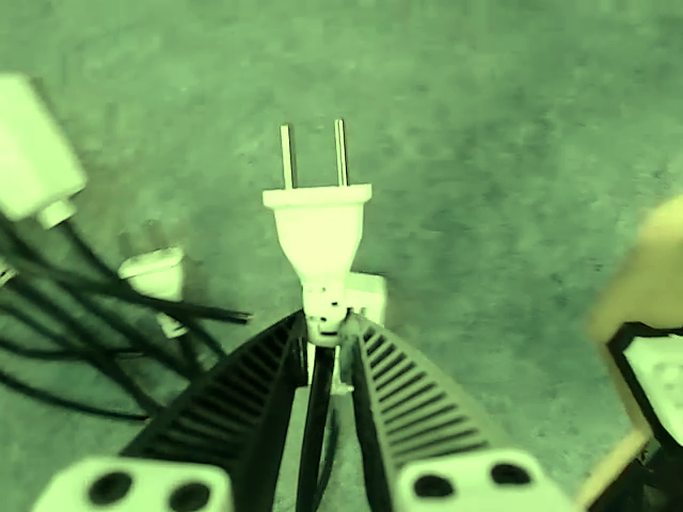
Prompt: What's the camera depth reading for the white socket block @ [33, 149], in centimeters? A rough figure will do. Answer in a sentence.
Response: The distance between the lens and the white socket block @ [33, 149] is 17 centimetres.

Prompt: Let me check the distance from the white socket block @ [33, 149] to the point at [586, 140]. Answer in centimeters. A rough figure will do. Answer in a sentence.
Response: distance from the white socket block @ [33, 149] to the point at [586, 140] is roughly 20 centimetres

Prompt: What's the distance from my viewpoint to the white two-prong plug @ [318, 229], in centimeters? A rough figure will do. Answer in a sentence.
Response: From the viewpoint of this photo, the white two-prong plug @ [318, 229] is 12 centimetres away.

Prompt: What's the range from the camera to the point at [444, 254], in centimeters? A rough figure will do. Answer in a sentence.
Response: The photo places the point at [444, 254] at a depth of 20 centimetres.

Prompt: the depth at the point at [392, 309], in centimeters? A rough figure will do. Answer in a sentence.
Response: The distance between the lens and the point at [392, 309] is 21 centimetres.

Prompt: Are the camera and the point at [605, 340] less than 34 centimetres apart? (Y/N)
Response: Y

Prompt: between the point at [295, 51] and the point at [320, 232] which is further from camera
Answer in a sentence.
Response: Given the point at [295, 51] and the point at [320, 232], the farther one from the lens is the point at [295, 51].

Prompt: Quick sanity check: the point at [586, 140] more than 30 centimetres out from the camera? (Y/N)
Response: N

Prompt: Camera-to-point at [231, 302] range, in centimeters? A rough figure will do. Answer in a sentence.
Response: From the viewpoint of this photo, the point at [231, 302] is 22 centimetres away.

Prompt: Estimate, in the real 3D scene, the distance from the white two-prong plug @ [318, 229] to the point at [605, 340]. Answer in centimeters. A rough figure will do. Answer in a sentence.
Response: distance from the white two-prong plug @ [318, 229] to the point at [605, 340] is roughly 16 centimetres

